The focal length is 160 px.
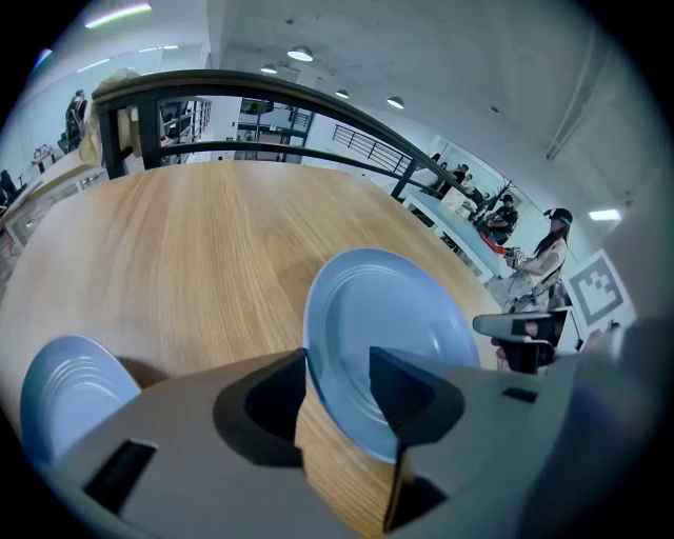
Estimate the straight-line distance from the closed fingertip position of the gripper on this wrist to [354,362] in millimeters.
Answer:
30

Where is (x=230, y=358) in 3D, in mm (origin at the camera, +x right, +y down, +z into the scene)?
(-94, 75, 113)

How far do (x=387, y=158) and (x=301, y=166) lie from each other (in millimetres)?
6120

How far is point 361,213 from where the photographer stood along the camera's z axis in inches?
15.10

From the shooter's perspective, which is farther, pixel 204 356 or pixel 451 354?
pixel 451 354

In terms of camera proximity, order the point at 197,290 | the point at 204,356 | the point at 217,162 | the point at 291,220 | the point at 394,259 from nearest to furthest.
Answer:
the point at 204,356, the point at 197,290, the point at 394,259, the point at 291,220, the point at 217,162

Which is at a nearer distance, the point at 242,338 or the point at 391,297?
the point at 242,338

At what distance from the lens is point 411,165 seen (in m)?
0.948

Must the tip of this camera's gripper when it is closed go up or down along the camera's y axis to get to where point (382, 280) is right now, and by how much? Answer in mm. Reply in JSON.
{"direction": "up", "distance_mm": 45}

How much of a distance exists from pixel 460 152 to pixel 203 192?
6573 millimetres

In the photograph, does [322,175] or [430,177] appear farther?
[430,177]

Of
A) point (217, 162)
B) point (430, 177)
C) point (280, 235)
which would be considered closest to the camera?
point (280, 235)

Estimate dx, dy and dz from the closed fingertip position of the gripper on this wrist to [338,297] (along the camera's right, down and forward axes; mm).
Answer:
(-7, -31, 34)

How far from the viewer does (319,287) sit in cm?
14.1

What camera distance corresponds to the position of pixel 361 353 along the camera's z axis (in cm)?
13.2

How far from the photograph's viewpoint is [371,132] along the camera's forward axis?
1.938 ft

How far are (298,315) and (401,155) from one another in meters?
6.358

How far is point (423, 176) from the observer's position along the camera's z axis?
3.600 meters

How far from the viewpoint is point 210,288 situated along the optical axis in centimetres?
14.2

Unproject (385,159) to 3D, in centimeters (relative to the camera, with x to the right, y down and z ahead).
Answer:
(176.4, -414.8, 492.7)

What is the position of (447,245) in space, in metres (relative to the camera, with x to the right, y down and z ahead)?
(0.393, -0.098, 0.500)

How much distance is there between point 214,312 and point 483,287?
0.680 m

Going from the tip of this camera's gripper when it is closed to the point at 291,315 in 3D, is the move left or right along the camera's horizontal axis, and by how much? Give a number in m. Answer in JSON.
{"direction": "left", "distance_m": 0.057}

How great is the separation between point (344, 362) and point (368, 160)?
274.96 inches

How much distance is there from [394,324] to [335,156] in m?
0.799

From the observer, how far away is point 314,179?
42.6 cm

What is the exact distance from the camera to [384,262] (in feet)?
0.602
